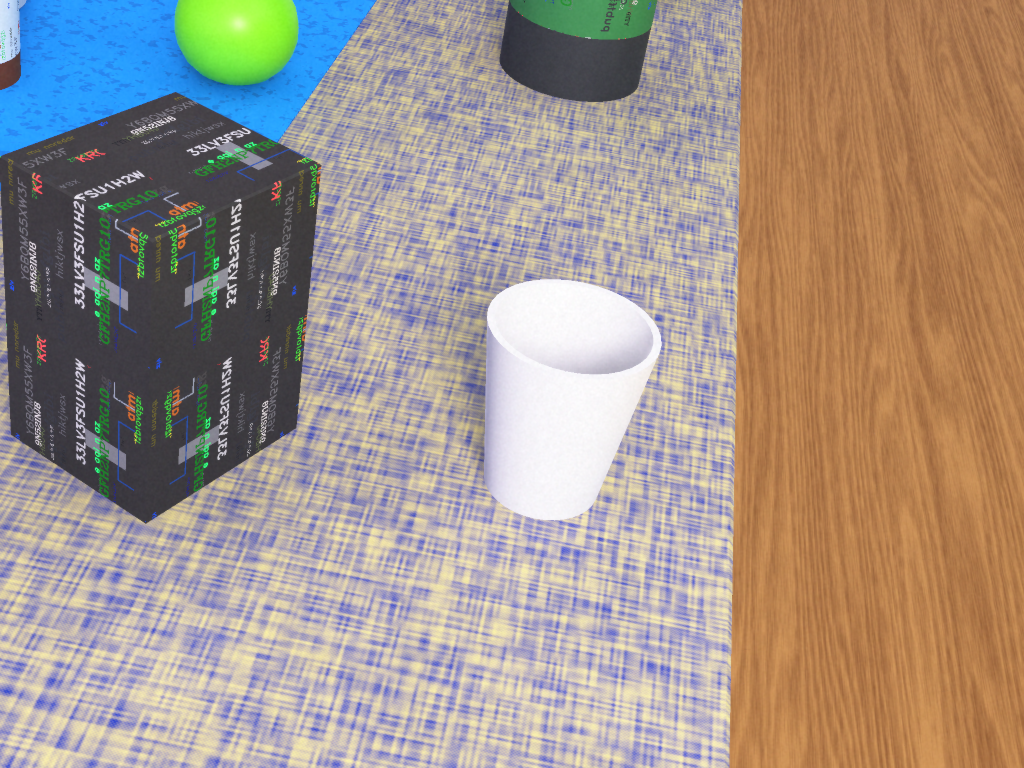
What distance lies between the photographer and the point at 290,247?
0.547 meters

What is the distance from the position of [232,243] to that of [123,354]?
53mm

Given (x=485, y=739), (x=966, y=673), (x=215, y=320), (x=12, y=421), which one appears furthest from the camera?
(x=966, y=673)

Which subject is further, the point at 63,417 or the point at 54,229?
the point at 63,417

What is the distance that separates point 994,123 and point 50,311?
2.918 meters

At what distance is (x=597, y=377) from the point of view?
539 mm

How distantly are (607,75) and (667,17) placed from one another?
6.41 inches

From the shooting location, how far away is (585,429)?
1.821ft

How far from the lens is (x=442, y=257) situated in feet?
2.411

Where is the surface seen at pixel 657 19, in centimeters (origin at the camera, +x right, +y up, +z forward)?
(9.9, 24.9, 103.4)

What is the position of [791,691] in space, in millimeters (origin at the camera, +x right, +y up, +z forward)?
(317, -348, 1717)

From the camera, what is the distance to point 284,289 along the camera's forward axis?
55.6cm

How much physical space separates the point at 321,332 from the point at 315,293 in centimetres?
3.1

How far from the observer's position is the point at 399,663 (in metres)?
0.515

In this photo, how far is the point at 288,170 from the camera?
53.1 cm

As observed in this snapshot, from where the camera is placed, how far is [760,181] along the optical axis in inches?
108.67

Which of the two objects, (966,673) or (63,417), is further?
(966,673)
